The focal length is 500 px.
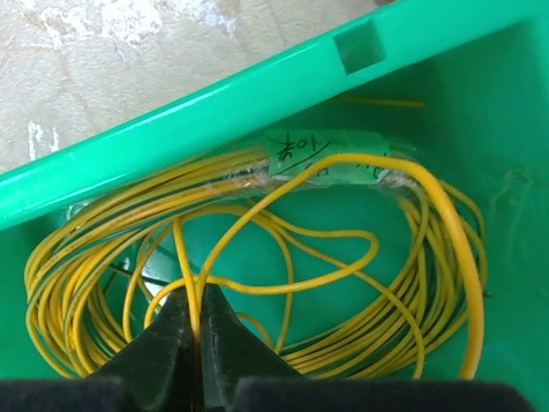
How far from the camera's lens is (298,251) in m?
0.172

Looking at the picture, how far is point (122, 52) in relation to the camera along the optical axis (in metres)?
0.164

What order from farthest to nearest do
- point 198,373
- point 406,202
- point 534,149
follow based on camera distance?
point 406,202
point 534,149
point 198,373

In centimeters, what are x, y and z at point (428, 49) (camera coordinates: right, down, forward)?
(2.4, -2.5, 8.6)

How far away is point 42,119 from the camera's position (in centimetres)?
16.8

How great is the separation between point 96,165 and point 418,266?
0.330 feet

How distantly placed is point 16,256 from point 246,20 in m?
0.110

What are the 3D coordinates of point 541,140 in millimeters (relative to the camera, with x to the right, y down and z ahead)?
(46, -11, 94)

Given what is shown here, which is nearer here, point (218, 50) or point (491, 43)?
point (491, 43)

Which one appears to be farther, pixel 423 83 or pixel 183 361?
pixel 423 83

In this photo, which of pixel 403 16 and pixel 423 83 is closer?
pixel 403 16

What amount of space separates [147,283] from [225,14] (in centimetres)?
9.1

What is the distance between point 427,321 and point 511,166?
6.8cm

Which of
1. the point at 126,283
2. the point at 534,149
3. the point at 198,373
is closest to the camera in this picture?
the point at 198,373

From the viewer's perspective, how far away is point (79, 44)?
163 millimetres

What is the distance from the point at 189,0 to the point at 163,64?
0.069ft

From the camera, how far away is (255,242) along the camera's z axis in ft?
0.563

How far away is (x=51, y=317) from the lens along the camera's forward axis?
14.3cm

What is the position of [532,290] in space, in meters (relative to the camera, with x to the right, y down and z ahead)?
(0.059, 0.020, 0.123)

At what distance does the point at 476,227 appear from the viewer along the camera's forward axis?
0.473 feet

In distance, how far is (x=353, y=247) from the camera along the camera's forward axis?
0.171m

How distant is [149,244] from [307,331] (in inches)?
2.62

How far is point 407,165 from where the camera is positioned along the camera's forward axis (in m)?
0.122
